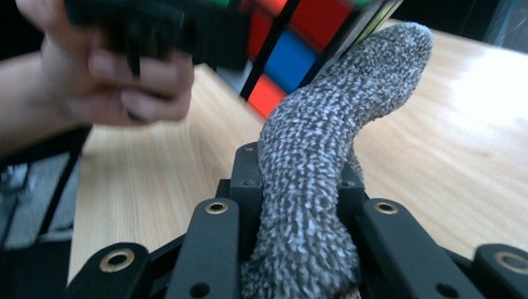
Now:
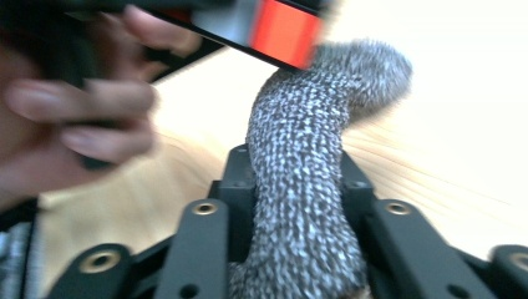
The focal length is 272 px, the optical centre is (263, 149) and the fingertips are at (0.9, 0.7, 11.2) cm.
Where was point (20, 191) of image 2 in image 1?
[84, 117]
